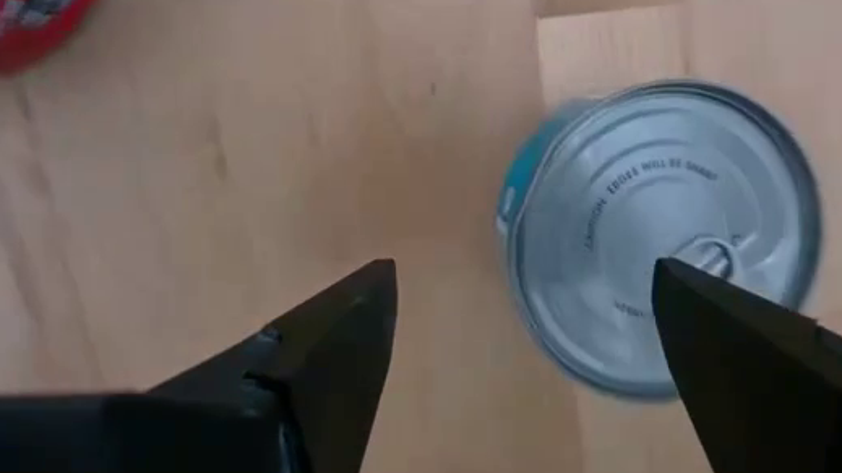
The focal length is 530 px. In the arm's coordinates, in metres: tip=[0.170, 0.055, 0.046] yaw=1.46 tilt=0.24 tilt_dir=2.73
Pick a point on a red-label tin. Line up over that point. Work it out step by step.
Red-label tin: pixel (30, 17)
Spot straight below the gripper: (506, 229)
Gap right in the picture ≈ -0.115 m
Gap up in the picture ≈ 0.057 m
Picture right, in the arm's axes = (cos(yaw), sin(yaw)) = (cos(1.46), sin(1.46)) = (0.111, 0.994)
Picture up, in the arm's axes = (-sin(yaw), cos(yaw)) = (-0.994, 0.111)
Move = gap right × picture right + gap up × picture up = -0.115 × (0.111, 0.994) + 0.057 × (-0.994, 0.111) = (-0.069, -0.108) m
Target = tip + move = (0.170, 0.055) + (-0.069, -0.108) = (0.101, -0.053) m
Distance to move = √((-0.069)² + (-0.108)²) = 0.128 m
Lined up before the move (within 0.02 m)? 0.128 ≥ 0.02, so no
